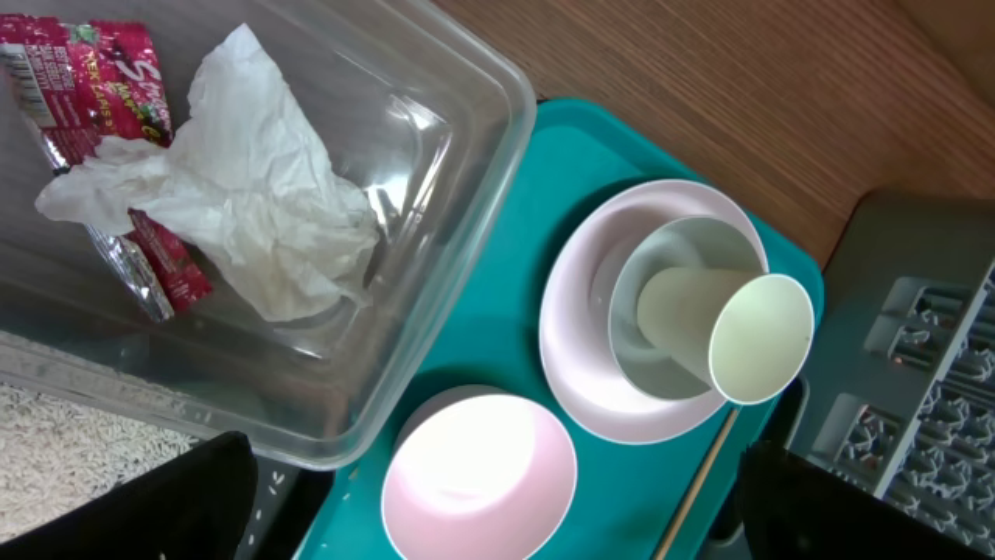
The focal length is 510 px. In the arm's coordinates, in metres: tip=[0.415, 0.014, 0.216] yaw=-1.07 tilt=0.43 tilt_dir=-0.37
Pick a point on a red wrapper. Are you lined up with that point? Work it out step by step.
Red wrapper: at (86, 78)
Going straight down, the gripper lands at: (374, 273)
Offset right in the picture ≈ -0.122 m
Offset up in the picture ≈ 0.096 m
Picture right, in the arm's axes = (cos(yaw), sin(yaw)) = (cos(-1.07), sin(-1.07)) = (0.480, -0.877)
Picture up, in the arm's axes = (-sin(yaw), cos(yaw)) = (0.877, 0.480)
Move = offset right * picture right + offset up * picture up = -0.122 * (0.480, -0.877) + 0.096 * (0.877, 0.480) = (0.026, 0.153) m
Goal = tip + move = (0.415, 0.014) + (0.026, 0.153) = (0.441, 0.167) m
Length of the move = sqrt(0.026^2 + 0.153^2) = 0.155 m
Lined up (within 0.02 m)? 0.155 >= 0.02, so no
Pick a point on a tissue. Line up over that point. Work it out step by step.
Tissue: at (251, 187)
Going straight down, the gripper lands at: (374, 273)
Offset right in the picture ≈ -0.059 m
Offset up in the picture ≈ 0.051 m
Picture right, in the arm's axes = (cos(yaw), sin(yaw)) = (cos(-1.07), sin(-1.07)) = (0.480, -0.877)
Picture up, in the arm's axes = (-sin(yaw), cos(yaw)) = (0.877, 0.480)
Move = offset right * picture right + offset up * picture up = -0.059 * (0.480, -0.877) + 0.051 * (0.877, 0.480) = (0.016, 0.076) m
Goal = tip + move = (0.415, 0.014) + (0.016, 0.076) = (0.431, 0.090) m
Length of the move = sqrt(0.016^2 + 0.076^2) = 0.078 m
Lined up to begin with (within 0.02 m)? 0.078 >= 0.02, so no
